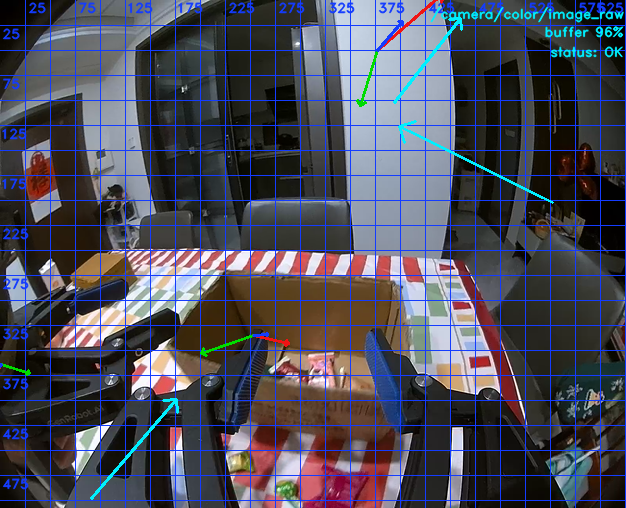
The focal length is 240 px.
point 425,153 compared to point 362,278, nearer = point 362,278
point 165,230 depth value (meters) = 0.816
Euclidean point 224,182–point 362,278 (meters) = 1.610
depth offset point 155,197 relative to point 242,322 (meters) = 1.255
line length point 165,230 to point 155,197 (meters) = 1.180
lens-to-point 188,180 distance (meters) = 1.612
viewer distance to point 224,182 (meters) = 1.570
